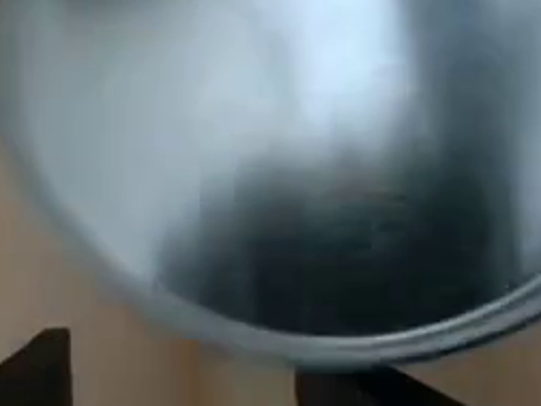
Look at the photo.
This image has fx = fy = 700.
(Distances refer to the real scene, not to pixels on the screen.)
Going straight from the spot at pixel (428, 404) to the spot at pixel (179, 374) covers 9 centimeters.
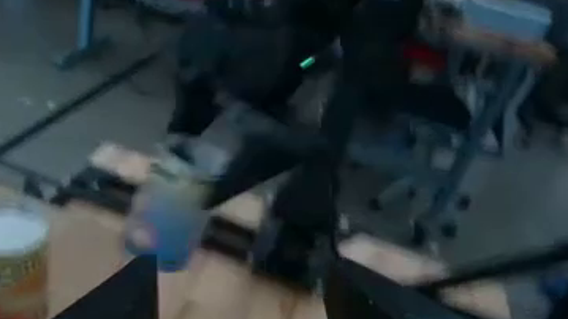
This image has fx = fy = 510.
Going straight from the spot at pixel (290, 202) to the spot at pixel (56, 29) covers 381 centimeters.
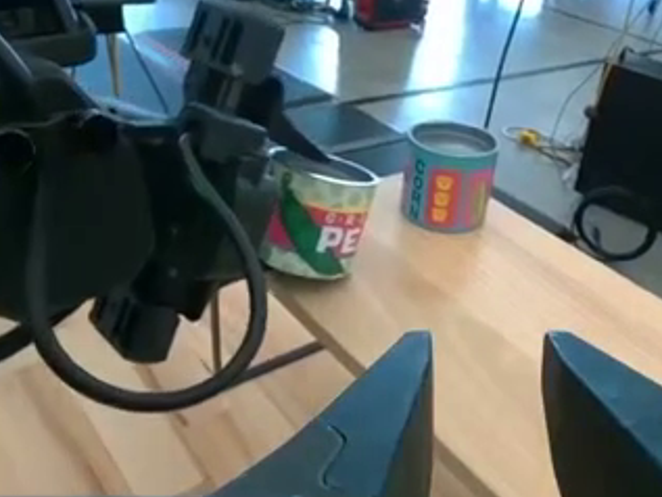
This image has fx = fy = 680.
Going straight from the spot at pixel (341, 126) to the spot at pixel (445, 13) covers 235 centimeters.
